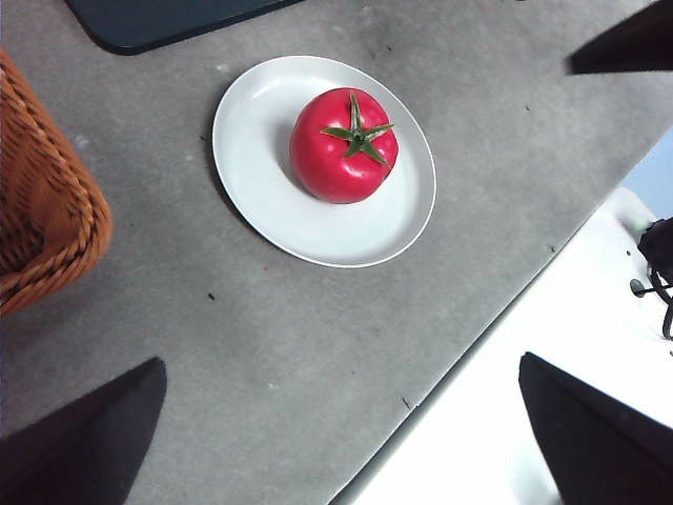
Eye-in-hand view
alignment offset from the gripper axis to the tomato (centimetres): left 0.3, up 2.7
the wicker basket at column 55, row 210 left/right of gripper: left
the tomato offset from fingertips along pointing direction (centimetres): 23.6
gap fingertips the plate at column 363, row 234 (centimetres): 26.5
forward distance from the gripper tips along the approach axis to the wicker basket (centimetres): 15.3
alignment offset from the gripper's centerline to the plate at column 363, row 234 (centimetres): right 1.4, down 4.9
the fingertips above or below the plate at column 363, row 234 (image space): below
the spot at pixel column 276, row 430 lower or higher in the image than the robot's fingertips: lower
